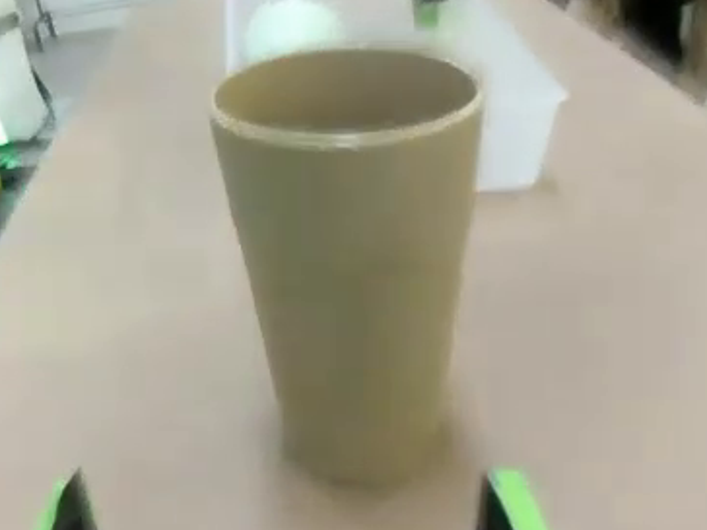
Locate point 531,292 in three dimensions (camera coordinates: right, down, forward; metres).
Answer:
(0.099, 0.015, 0.383)

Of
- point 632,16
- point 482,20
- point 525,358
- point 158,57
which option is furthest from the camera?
point 632,16

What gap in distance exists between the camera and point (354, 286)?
0.214 metres

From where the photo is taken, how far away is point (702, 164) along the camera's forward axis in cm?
50.4

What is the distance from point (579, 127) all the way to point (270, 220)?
0.425m

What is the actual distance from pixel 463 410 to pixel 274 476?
90 millimetres

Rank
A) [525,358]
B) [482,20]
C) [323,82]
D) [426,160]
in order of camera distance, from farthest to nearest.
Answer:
[482,20] → [525,358] → [323,82] → [426,160]

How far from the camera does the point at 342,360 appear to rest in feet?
0.774

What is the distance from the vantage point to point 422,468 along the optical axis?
0.288 metres

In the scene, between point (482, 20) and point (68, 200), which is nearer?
point (68, 200)

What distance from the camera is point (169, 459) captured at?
29.3 centimetres

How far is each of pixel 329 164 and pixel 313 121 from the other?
0.073 meters

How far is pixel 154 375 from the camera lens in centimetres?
33.6

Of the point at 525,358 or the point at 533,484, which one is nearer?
the point at 533,484

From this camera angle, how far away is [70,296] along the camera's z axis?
0.391 m

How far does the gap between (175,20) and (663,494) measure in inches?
32.87

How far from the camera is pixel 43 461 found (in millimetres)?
289

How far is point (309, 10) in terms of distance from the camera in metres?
0.493

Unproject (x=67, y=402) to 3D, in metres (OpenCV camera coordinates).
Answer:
(-0.139, 0.068, 0.320)

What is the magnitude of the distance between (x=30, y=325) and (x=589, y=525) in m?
0.308

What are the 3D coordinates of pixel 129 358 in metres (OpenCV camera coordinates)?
(-0.115, 0.048, 0.347)

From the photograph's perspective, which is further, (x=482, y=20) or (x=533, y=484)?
(x=482, y=20)

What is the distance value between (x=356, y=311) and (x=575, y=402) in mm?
148
